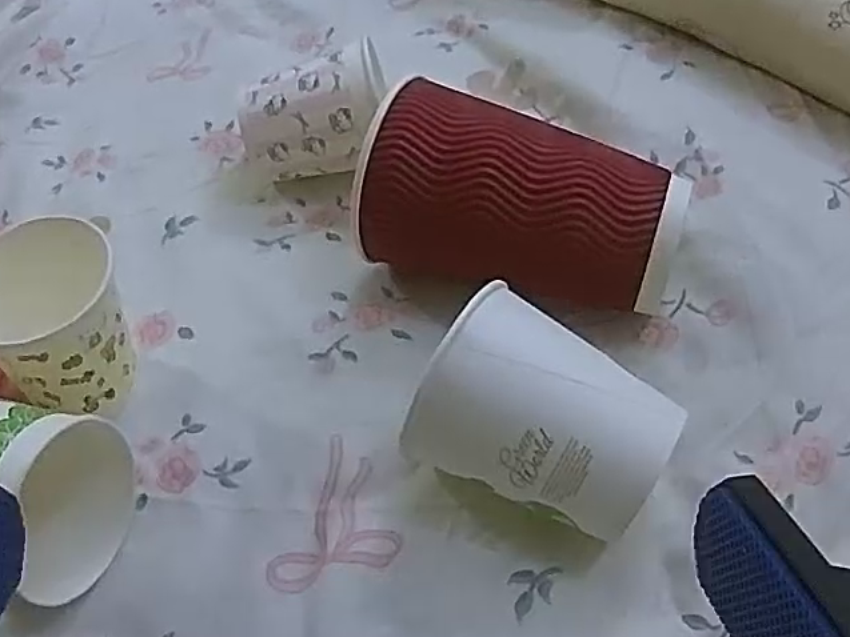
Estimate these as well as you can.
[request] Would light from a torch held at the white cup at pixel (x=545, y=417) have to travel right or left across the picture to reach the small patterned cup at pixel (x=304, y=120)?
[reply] left
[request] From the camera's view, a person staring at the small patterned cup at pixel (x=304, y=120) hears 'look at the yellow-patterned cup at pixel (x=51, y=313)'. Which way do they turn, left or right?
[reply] left
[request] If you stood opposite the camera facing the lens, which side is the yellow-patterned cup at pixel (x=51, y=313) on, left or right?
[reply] right
